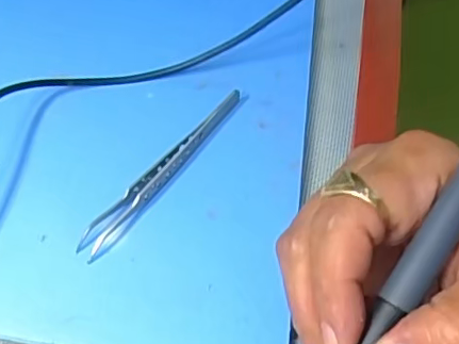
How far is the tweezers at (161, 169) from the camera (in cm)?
29.0
